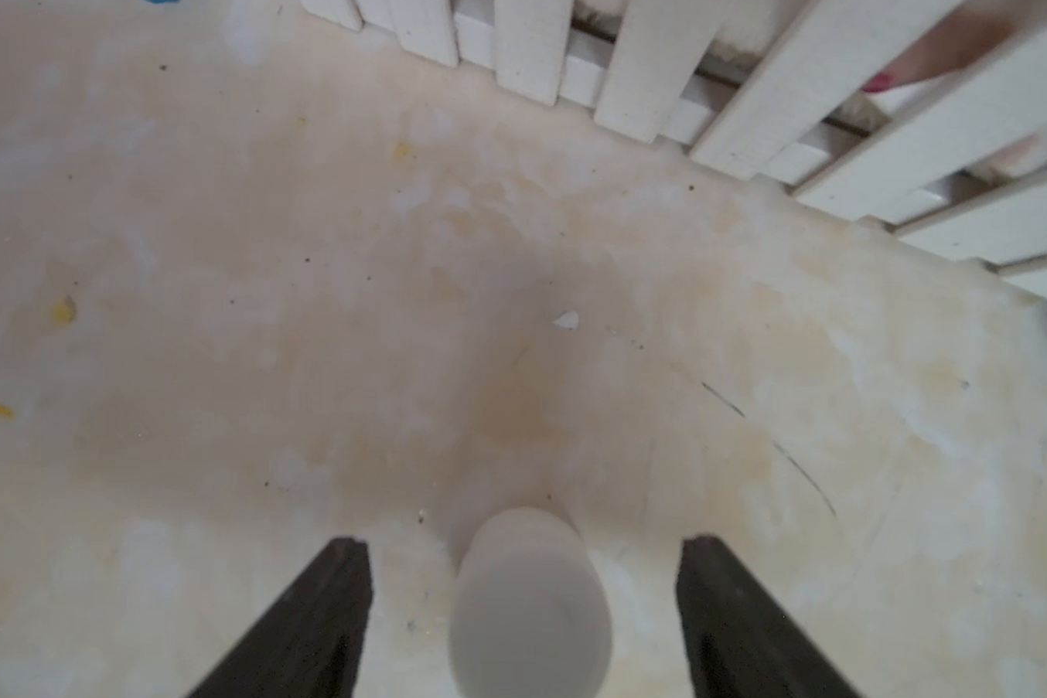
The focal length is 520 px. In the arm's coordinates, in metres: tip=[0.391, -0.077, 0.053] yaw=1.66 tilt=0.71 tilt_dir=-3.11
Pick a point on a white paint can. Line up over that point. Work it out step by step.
White paint can: at (527, 627)
Going straight down, the gripper lands at: (515, 550)
Error right in the picture ≈ 0.003 m
Error up in the picture ≈ -0.013 m
Picture right, in the arm's axes = (cos(yaw), sin(yaw)) = (cos(1.66), sin(1.66)) = (-0.089, 0.996)
Picture up, in the arm's axes = (-sin(yaw), cos(yaw)) = (-0.996, -0.089)
Move = error right × picture right + error up × picture up = 0.003 × (-0.089, 0.996) + (-0.013) × (-0.996, -0.089) = (0.013, 0.004) m
Goal = tip + move = (0.391, -0.077) + (0.013, 0.004) = (0.404, -0.073) m
Distance to move = √(0.013² + 0.004²) = 0.014 m
Lined up before the move (within 0.02 m)? 0.014 < 0.02, so yes
